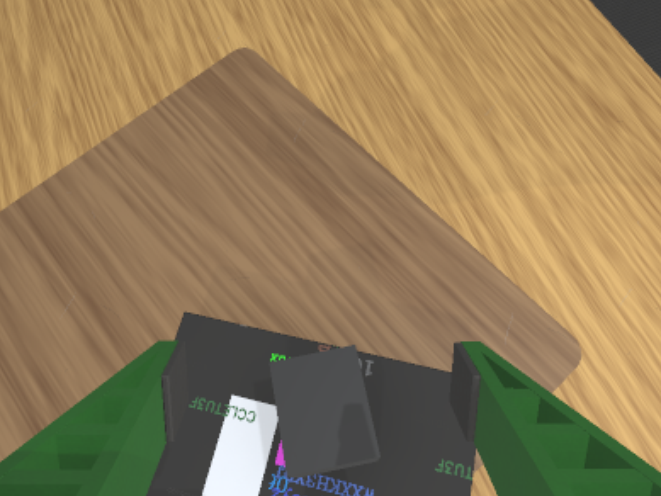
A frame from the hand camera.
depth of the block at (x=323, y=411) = 233 mm
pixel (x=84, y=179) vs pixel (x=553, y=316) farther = pixel (x=84, y=179)
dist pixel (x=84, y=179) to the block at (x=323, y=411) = 283 mm
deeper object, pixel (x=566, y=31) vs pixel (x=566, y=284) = pixel (x=566, y=31)
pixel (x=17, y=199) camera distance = 405 mm
